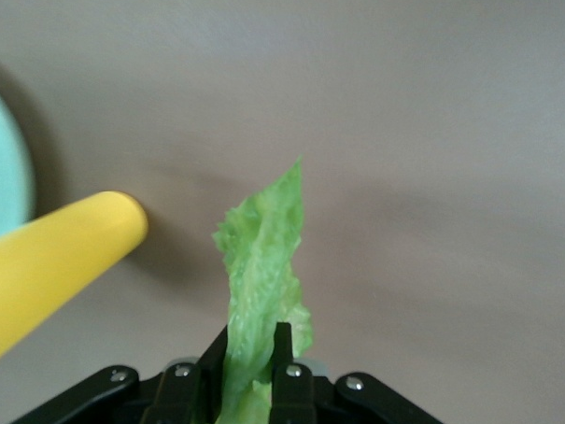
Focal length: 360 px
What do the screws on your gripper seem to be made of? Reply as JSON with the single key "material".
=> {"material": "metal"}
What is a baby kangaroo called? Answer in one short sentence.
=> A baby kangaroo is called a joey.
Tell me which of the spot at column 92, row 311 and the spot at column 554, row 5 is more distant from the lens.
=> The spot at column 92, row 311.
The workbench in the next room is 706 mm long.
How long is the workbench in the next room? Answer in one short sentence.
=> The workbench in the next room is 706 mm long.
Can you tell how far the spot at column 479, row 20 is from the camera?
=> About 20.0 cm.
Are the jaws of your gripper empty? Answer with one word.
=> No
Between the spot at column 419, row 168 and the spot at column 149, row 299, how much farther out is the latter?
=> About 5.8 cm.
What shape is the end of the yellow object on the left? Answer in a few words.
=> Smooth and rounded
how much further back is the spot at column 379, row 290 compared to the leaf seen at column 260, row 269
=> About 11.9 cm.
